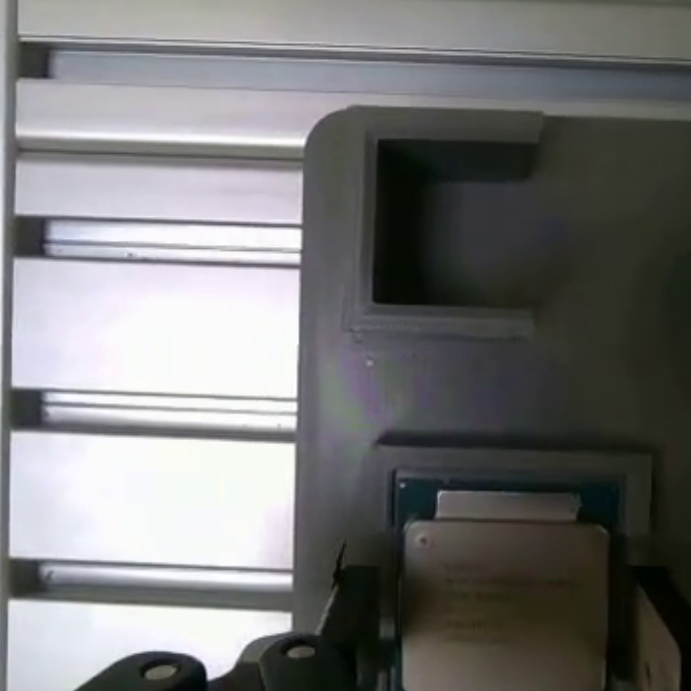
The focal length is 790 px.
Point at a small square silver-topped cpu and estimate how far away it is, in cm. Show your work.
Position in the image: (505, 600)
Edges: (400, 616), (606, 619)
Size in pixels = √((606 - 400)² + (619 - 616)²) = 206 px
Real size ≈ 4.2 cm
Depth = focal length × real size / size in pixels = 790 × 4.2 / 206 = 16.1 cm
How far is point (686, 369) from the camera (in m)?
0.171
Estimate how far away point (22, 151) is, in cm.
17.7
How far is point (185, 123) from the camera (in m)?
0.176
